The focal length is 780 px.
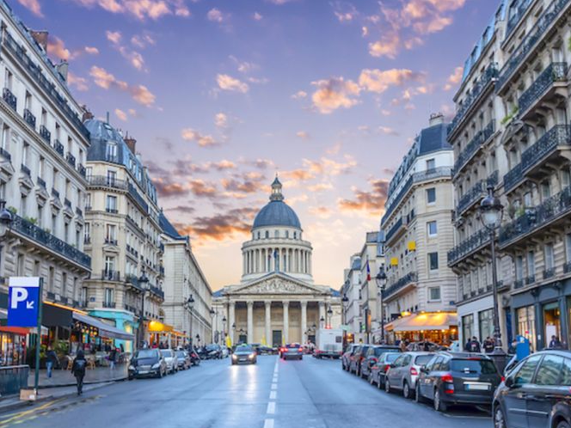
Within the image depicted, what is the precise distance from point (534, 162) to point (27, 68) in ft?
81.2

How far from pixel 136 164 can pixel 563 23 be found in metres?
48.1

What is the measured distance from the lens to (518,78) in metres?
36.0

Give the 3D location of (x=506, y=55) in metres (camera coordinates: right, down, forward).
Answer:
(11.02, -7.90, 39.16)

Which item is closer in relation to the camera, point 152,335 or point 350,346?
point 350,346

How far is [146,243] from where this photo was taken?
7568 centimetres

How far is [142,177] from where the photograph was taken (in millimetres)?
75072

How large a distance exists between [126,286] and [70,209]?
675 inches

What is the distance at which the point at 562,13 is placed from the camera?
29899 millimetres

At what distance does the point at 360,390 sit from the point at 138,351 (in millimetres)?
16404

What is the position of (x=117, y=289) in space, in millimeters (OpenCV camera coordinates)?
(-13460, 6024, 62418)

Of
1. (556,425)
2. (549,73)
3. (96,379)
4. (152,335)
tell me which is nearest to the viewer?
(556,425)

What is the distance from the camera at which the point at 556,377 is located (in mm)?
11378

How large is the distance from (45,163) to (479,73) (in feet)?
81.6

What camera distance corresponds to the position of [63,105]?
45.8m

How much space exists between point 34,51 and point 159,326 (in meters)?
25.0

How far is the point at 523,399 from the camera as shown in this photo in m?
12.2

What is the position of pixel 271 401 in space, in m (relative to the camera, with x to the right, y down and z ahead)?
(-0.39, 5.15, 21.42)

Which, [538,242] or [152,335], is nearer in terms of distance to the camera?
[538,242]

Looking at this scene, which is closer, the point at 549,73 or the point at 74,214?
the point at 549,73

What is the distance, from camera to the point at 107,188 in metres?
62.5

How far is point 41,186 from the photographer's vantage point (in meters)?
42.3

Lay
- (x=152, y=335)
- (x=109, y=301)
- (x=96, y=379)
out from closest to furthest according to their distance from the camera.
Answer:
(x=96, y=379) → (x=109, y=301) → (x=152, y=335)
